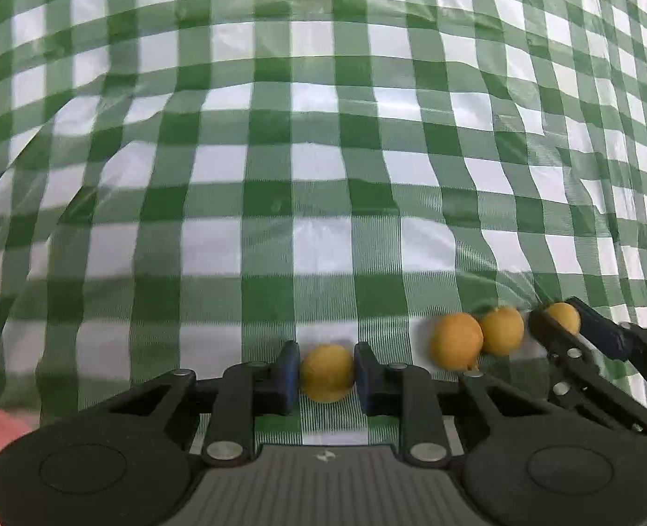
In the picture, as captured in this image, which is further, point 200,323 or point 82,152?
point 82,152

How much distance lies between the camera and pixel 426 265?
0.19 meters

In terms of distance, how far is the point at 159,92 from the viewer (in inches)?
8.49

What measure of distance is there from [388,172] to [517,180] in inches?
4.08

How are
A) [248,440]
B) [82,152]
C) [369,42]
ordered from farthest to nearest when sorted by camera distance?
1. [369,42]
2. [82,152]
3. [248,440]

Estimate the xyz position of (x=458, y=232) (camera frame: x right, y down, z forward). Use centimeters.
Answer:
(8.2, -1.9, 20.0)

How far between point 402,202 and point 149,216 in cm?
15.0

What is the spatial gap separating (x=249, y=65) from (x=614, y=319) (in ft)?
1.12

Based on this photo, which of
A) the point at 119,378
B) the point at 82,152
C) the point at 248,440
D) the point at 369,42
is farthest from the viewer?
the point at 369,42

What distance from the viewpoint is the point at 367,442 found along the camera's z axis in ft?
0.50

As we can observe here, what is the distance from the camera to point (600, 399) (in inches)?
4.22

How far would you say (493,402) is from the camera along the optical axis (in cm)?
8.1

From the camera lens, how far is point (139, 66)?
21.4 centimetres

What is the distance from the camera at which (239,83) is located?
0.22m

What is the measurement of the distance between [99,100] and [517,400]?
0.989 ft

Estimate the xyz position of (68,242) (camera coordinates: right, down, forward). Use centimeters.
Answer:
(-15.3, -1.3, 16.7)

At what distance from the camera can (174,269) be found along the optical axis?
17.5 centimetres

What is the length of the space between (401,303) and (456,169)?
10.5 centimetres

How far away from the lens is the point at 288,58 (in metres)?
0.23

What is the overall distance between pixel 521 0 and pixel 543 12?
0.03 metres

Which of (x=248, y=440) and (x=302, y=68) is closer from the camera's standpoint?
(x=248, y=440)

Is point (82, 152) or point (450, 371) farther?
point (82, 152)

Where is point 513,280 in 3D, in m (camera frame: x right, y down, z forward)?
(0.120, 0.011, 0.195)
